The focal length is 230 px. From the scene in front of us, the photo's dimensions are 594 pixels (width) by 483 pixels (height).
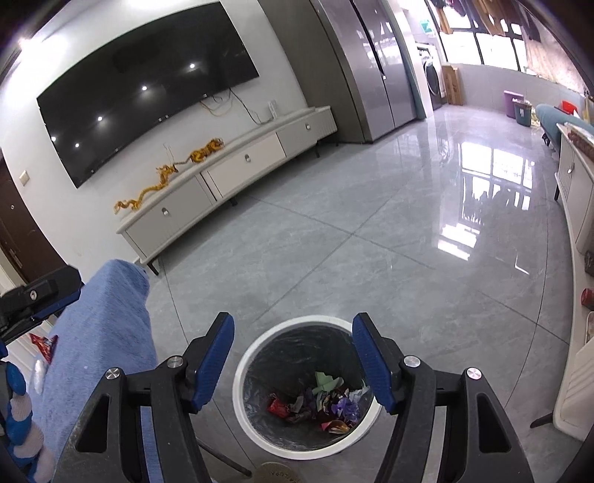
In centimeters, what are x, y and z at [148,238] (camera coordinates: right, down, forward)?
(-90.8, -12.8, 122.0)

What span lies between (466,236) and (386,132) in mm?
1390

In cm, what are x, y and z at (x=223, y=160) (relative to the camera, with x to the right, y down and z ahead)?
(-45.5, -63.9, 133.9)

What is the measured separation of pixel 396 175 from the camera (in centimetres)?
117.8

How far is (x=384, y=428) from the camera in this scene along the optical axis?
400 millimetres

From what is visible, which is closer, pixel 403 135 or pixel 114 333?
pixel 114 333

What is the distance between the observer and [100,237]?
1.213 meters

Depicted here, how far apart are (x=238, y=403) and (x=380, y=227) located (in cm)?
83.6

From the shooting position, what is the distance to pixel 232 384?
2.071 ft

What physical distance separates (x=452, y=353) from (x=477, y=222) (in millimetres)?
590

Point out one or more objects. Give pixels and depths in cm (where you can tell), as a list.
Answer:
- bin (256, 356): 39.4 cm
- rug (111, 334): 26.6 cm
- floor (371, 253): 82.9 cm
- white scrap (38, 371)
- red wrapper (43, 344)

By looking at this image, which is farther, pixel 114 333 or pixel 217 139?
pixel 217 139

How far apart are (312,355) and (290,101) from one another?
6.687 feet

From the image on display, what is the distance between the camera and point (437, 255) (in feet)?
2.305

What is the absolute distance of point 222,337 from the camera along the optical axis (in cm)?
10.1

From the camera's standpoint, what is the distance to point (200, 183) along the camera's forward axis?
51.55 inches

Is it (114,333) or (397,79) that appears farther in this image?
(397,79)

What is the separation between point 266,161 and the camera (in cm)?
152.0
